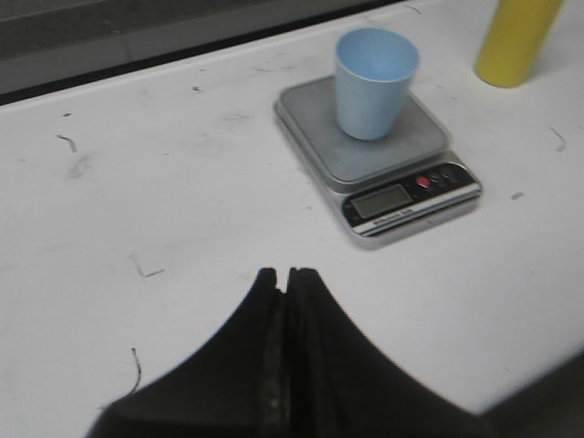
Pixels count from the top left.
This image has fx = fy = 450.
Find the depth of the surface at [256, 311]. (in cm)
9.6 centimetres.
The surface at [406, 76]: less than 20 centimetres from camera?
No.
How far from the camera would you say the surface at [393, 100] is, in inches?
15.7 inches.
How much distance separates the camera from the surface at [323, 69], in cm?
57.8 centimetres.
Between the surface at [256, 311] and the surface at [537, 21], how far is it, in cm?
51.8 centimetres.
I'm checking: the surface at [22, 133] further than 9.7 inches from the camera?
Yes.
